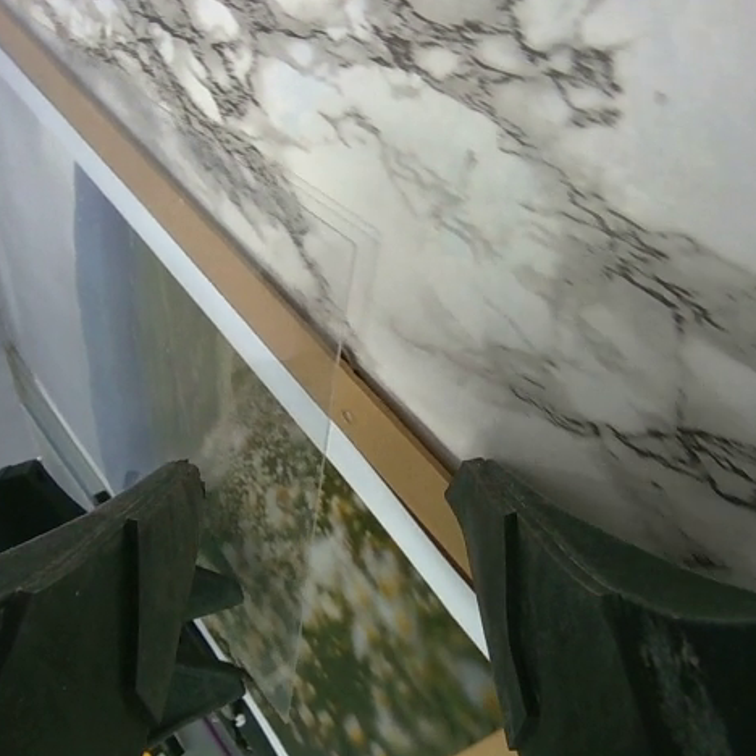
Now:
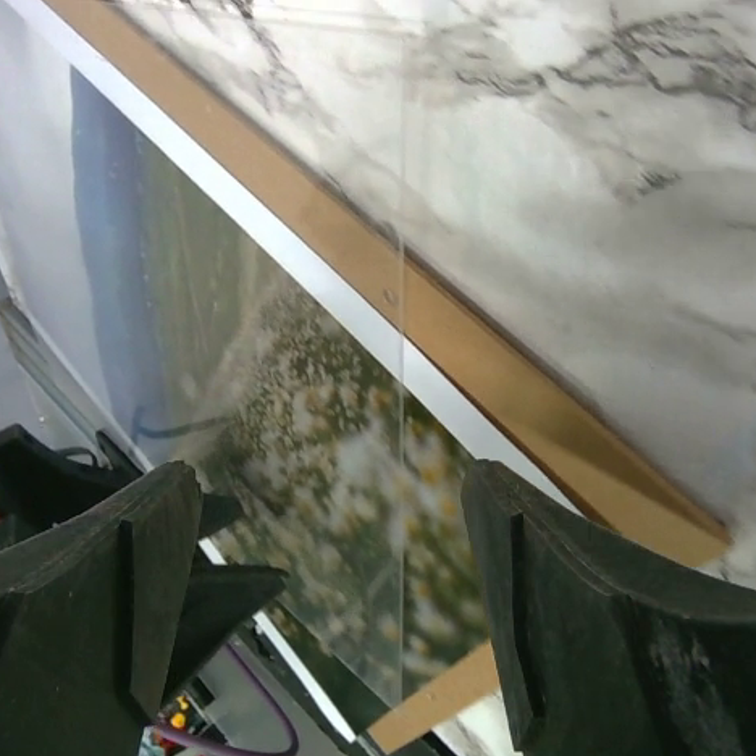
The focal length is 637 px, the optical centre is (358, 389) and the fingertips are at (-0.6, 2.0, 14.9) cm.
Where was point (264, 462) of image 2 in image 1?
[241, 547]
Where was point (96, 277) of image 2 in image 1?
[93, 347]
